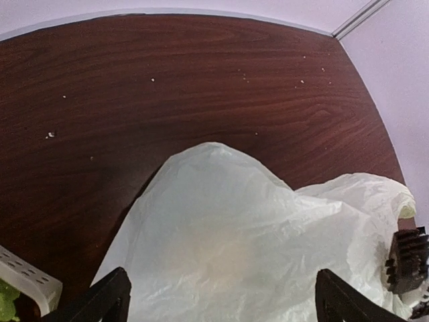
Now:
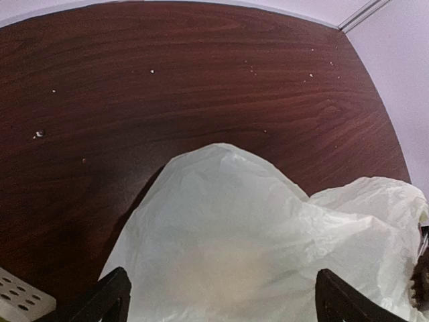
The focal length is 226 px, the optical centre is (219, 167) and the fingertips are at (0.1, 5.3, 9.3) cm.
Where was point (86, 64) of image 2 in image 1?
[93, 73]
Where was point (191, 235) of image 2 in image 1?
[185, 216]
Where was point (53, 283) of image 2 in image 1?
[61, 268]
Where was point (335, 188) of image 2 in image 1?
[319, 184]
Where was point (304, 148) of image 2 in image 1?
[294, 149]
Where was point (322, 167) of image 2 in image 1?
[311, 167]
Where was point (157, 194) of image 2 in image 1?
[157, 184]
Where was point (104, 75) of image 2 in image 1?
[109, 83]
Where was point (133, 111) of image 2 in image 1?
[135, 115]
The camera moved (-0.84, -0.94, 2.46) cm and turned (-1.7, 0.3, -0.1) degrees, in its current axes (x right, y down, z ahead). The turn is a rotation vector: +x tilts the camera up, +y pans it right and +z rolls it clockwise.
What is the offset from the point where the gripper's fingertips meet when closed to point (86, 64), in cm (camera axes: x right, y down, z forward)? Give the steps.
Same point in image 1: (93, 73)
Lens distortion: too large to triangulate
Depth by eye ~ 19.8 cm
Right of the camera ~ -14.4 cm
Down from the camera ~ -11.2 cm
From the fingertips = (right, down, depth) - fingertips = (-14.4, -11.2, 19.8) - (0.1, 5.3, 9.3) = (-14.5, -16.5, 10.5) cm
If I closed now, would that point be between the fingertips? no
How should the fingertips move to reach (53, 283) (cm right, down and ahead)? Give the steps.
Same point in image 1: (61, 268)
Lens distortion: too large to triangulate
Depth by eye ~ 14.1 cm
Right of the camera ~ -14.4 cm
Down from the camera ~ 10.0 cm
From the fingertips = (right, down, depth) - fingertips = (-14.4, 10.0, 14.1) - (0.1, 5.3, 9.3) = (-14.5, 4.7, 4.8) cm
If I closed now, would that point be between the fingertips? no
